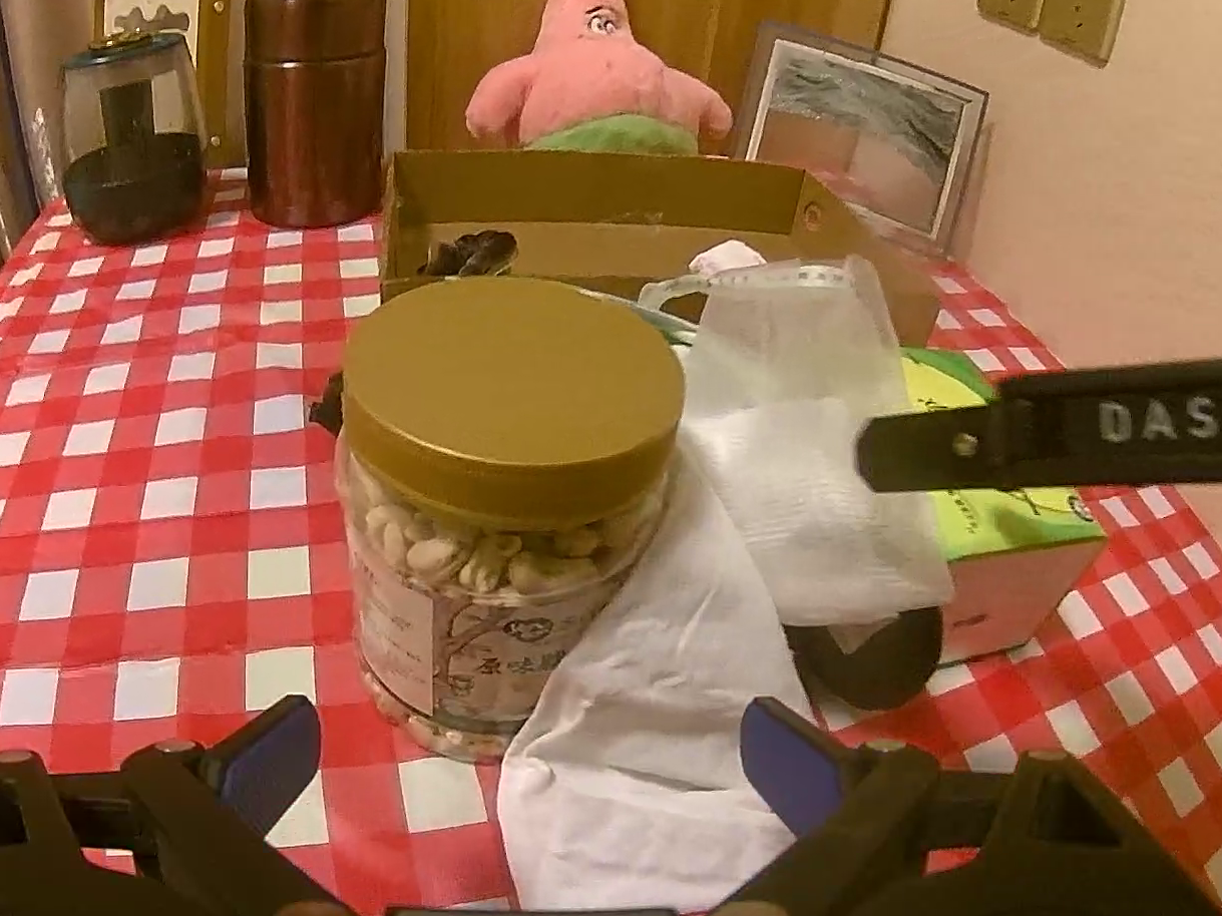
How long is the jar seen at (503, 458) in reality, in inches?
6.3
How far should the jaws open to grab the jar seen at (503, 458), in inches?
3.3
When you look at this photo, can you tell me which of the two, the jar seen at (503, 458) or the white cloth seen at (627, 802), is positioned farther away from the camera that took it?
white cloth
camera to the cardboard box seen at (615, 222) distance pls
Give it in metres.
0.556
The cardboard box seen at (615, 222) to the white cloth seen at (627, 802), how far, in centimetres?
46.9
